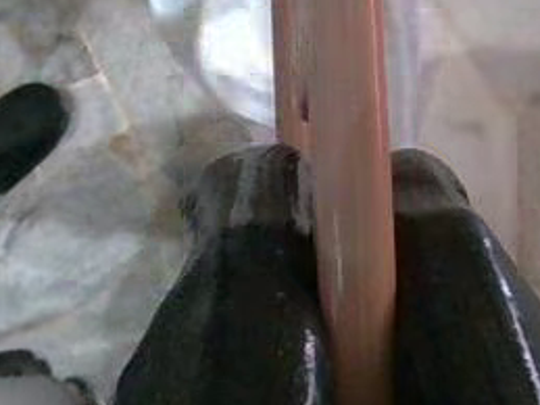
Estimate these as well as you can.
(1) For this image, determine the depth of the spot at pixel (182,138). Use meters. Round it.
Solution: 0.76 m
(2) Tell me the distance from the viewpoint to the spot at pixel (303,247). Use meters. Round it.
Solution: 0.07 m
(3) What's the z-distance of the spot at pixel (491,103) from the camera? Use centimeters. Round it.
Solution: 78 cm
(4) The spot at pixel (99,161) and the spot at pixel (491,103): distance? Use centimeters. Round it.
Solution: 36 cm
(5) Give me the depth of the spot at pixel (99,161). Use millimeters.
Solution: 756 mm
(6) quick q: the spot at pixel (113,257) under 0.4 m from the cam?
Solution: no
